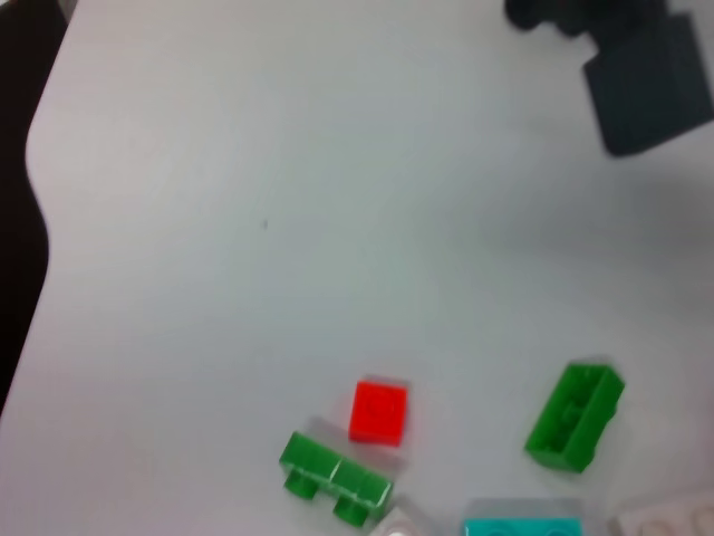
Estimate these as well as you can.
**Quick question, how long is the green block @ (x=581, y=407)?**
~1.3 inches

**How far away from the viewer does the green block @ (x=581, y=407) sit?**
~7.8 inches

